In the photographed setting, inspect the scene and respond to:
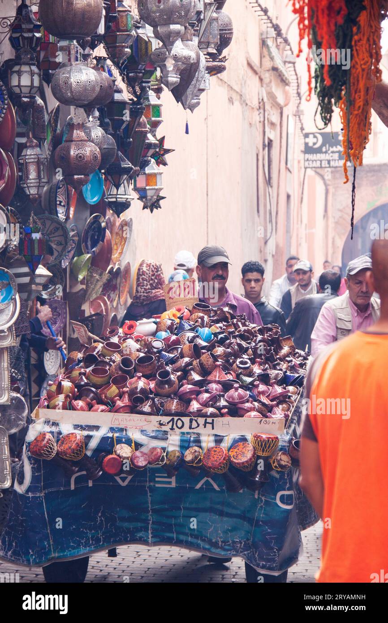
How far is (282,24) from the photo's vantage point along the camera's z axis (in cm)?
2142

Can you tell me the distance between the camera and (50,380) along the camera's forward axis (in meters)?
6.18

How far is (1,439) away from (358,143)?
3.06 meters

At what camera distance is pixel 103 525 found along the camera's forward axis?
13.1 ft

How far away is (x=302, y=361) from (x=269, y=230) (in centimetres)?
1489

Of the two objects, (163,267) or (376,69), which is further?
(163,267)

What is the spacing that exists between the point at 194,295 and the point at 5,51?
2.09 meters

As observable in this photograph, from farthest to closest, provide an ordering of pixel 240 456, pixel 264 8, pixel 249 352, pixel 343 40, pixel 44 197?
pixel 264 8 > pixel 44 197 > pixel 249 352 > pixel 240 456 > pixel 343 40

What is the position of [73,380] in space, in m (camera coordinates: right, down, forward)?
(-0.61, 0.35, 4.34)

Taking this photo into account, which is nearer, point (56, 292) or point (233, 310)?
point (233, 310)

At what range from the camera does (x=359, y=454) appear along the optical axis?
2.15 meters

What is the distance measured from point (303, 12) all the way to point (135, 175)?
4.57 metres

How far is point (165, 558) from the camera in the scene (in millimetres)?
5043

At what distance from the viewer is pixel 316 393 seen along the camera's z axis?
2.23 m

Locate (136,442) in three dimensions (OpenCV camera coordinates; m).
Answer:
(-0.26, 0.60, 3.93)

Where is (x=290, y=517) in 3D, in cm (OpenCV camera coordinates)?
(43, 93, 383)

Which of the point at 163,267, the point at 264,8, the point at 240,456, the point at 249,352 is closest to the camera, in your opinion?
the point at 240,456

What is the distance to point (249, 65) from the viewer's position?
1597 cm

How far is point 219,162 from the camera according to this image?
44.8ft

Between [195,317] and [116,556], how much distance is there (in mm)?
1483

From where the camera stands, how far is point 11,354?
5.55m

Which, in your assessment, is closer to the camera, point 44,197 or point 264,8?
point 44,197
